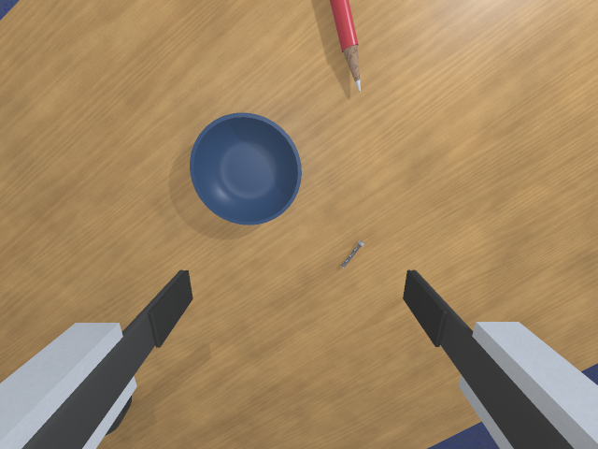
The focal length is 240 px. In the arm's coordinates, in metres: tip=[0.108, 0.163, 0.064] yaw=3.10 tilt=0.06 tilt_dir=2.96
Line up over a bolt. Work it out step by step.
Bolt: pixel (352, 253)
Spot straight below the gripper: (290, 219)
Gap right in the picture ≈ 0.060 m
Gap up in the picture ≈ -0.036 m
Picture right, in the arm's axes = (cos(yaw), sin(yaw)) = (cos(3.10), sin(3.10)) = (-0.999, 0.042)
Picture up, in the arm's axes = (-sin(yaw), cos(yaw)) = (-0.042, -0.999)
Move = gap right × picture right + gap up × picture up = 0.060 × (-0.999, 0.042) + (-0.036) × (-0.042, -0.999) = (-0.058, 0.038) m
Target = tip + move = (0.108, 0.163) + (-0.058, 0.038) = (0.050, 0.201) m
Distance to move = √((-0.058)² + 0.038²) = 0.069 m
Lined up already (within 0.02 m)? 0.069 ≥ 0.02, so no
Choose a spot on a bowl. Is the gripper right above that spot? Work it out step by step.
Bowl: pixel (245, 168)
Spot straight below the gripper: (290, 219)
Gap right in the picture ≈ -0.038 m
Gap up in the picture ≈ 0.045 m
Picture right, in the arm's axes = (cos(yaw), sin(yaw)) = (cos(3.10), sin(3.10)) = (-0.999, 0.042)
Picture up, in the arm's axes = (-sin(yaw), cos(yaw)) = (-0.042, -0.999)
Move = gap right × picture right + gap up × picture up = -0.038 × (-0.999, 0.042) + 0.045 × (-0.042, -0.999) = (0.036, -0.047) m
Target = tip + move = (0.108, 0.163) + (0.036, -0.047) = (0.144, 0.116) m
Distance to move = √(0.036² + (-0.047)²) = 0.059 m
Lined up (within 0.02 m)? 0.059 ≥ 0.02, so no
